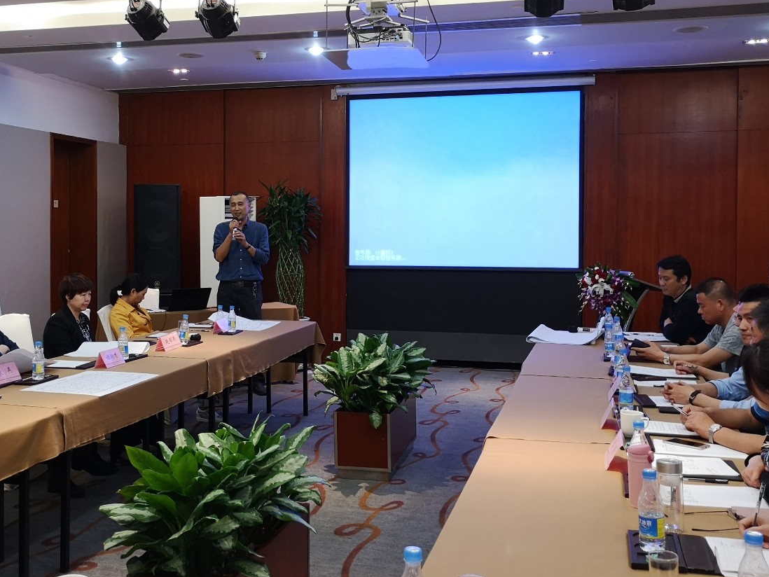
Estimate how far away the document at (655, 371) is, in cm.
474.8
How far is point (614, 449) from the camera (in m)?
2.76
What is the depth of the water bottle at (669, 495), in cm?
219.1
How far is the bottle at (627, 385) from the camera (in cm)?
364.9
